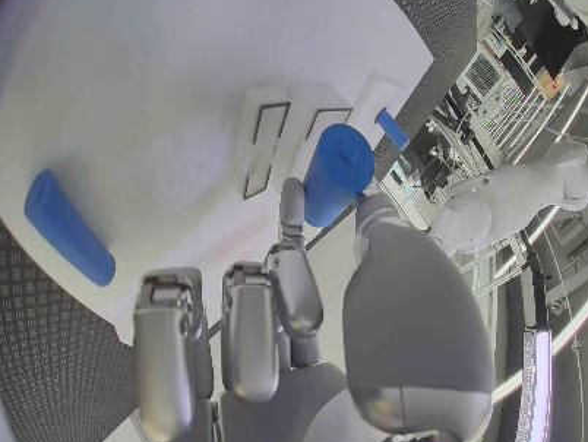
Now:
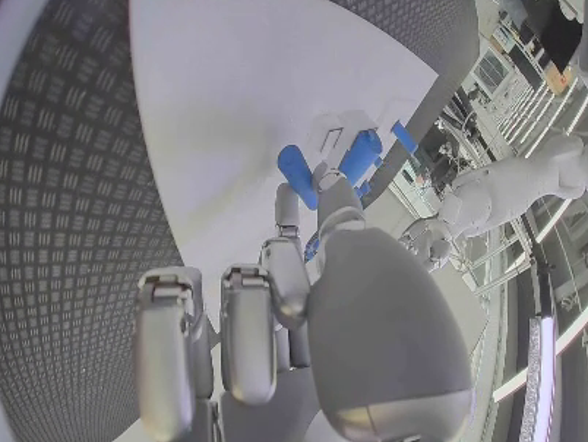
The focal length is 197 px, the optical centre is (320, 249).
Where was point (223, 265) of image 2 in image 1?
hidden
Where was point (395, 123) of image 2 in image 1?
[381, 111]
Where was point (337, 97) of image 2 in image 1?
[281, 55]
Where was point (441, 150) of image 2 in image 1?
[431, 151]
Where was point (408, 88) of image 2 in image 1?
[398, 66]
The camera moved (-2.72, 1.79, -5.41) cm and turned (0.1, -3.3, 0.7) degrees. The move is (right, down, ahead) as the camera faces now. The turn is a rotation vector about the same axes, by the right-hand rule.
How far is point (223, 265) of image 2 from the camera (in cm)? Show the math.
Same point in image 1: hidden, so can't triangulate
Depth by eye ≈ 18.5 cm
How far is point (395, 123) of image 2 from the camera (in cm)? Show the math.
Same point in image 1: (381, 111)
Lens distortion: too large to triangulate
Depth by eye ≈ 24.5 cm
